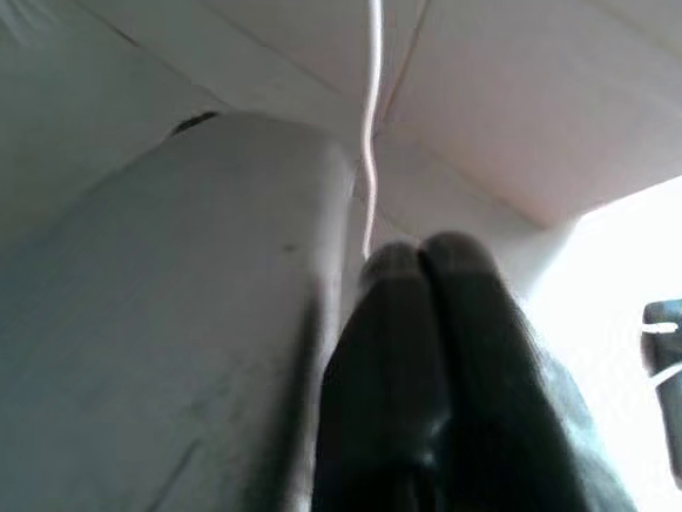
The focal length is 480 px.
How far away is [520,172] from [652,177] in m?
0.129

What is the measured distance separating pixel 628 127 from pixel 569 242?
22.3 centimetres

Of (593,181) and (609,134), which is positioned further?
(593,181)

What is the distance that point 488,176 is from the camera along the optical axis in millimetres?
519

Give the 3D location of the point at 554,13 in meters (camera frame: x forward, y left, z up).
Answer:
(0.283, -0.130, 0.147)

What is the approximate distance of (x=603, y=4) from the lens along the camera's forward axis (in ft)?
0.850

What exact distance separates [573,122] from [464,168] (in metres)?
0.181

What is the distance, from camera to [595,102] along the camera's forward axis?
32.7cm

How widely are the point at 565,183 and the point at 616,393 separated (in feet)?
0.781

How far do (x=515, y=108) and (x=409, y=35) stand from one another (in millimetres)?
107

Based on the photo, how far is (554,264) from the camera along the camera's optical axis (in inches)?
20.81

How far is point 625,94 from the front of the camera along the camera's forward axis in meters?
0.306

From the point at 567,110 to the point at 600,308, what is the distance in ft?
0.860

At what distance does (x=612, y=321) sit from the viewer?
0.517m

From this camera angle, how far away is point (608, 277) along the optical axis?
20.65 inches

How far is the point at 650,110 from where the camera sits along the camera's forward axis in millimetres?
305

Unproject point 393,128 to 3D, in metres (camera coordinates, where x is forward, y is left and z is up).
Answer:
(0.540, -0.061, 0.146)

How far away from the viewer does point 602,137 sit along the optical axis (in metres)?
0.355

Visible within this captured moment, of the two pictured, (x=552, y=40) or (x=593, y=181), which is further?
(x=593, y=181)

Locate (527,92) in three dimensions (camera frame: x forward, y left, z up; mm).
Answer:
(363, -145, 127)
